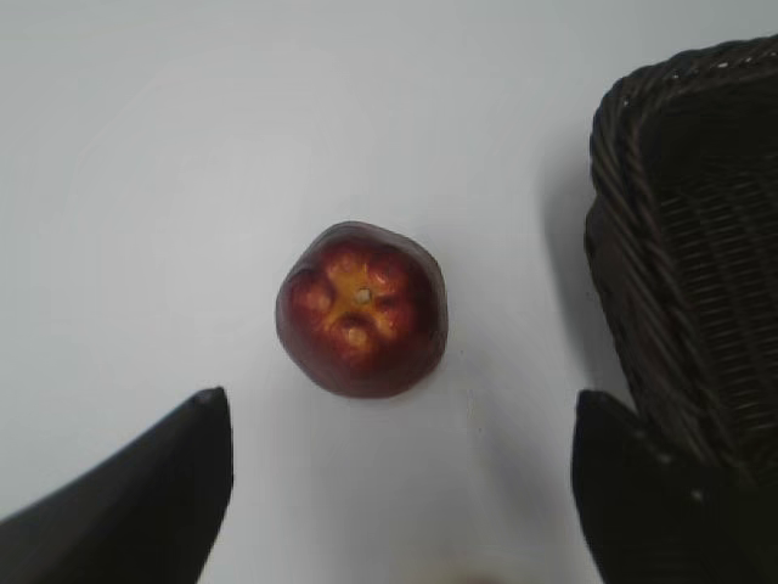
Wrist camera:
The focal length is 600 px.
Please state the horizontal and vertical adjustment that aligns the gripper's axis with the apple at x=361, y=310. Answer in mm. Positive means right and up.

-13, -22

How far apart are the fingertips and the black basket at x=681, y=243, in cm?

25.5

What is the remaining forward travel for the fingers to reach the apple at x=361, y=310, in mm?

105

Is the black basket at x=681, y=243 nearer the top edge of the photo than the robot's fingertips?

yes

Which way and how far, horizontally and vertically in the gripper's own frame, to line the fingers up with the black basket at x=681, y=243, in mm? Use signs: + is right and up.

151, -28

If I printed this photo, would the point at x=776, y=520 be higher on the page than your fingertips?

no

